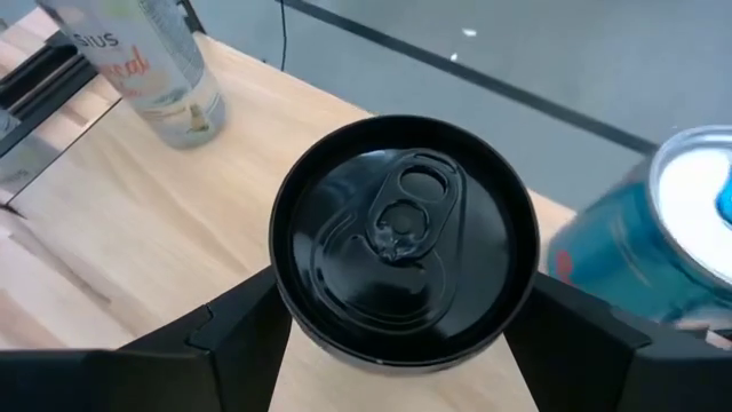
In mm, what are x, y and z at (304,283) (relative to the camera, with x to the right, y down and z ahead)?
(-14, 18, 89)

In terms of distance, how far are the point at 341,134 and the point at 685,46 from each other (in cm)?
196.5

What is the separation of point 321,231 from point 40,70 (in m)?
0.28

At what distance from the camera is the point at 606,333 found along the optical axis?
0.210 feet

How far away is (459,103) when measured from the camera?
139.3 centimetres

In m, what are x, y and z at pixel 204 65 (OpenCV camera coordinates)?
(-0.100, -0.090, 0.233)

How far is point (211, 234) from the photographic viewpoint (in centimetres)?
23.0

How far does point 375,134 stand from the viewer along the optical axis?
101mm

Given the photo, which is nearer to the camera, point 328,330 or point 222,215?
point 328,330

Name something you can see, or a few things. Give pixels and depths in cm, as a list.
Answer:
- blue can (670,223): 10.1 cm
- black lid (403,234): 8.7 cm

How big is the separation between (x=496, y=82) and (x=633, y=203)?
1.45m

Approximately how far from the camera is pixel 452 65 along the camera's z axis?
145.8 centimetres

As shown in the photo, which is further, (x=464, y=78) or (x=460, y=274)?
(x=464, y=78)

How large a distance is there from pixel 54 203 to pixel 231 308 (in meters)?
0.24

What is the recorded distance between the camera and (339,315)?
0.279 ft

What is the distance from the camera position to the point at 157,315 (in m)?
0.21

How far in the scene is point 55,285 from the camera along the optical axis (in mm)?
221
